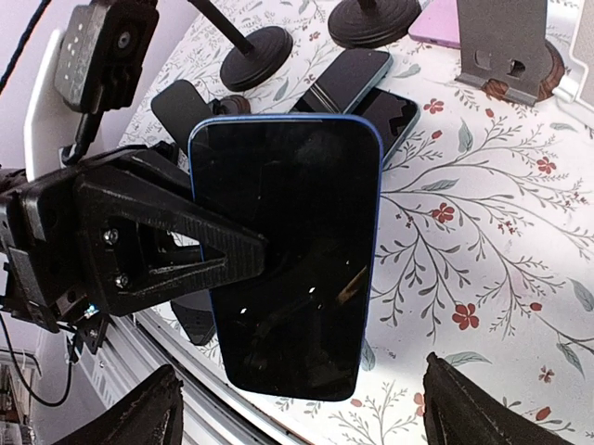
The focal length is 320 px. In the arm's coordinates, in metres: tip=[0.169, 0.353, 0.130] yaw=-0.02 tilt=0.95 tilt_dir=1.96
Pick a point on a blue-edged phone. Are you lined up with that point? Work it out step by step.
Blue-edged phone: pixel (289, 269)
Spot straight below the gripper: (361, 368)
Offset right in the image: about -0.012 m
Offset up in the image: about 0.043 m
Image right, in the arm's axes = (cos(yaw), sin(yaw)) = (cos(-0.02), sin(-0.02)) = (1.000, -0.020)
Image up, in the arm's axes = (-sin(yaw), cos(yaw)) = (0.020, 1.000)
Move = offset right * image right + offset up * image up = -0.012 * (1.000, -0.020) + 0.043 * (0.020, 1.000) = (-0.011, 0.043) m
Target = tip + move = (0.169, 0.353) + (-0.011, 0.043) = (0.158, 0.396) m
Length of the move = sqrt((-0.011)^2 + 0.043^2) = 0.044 m
Lined up (within 0.02 m)? 0.044 >= 0.02, so no
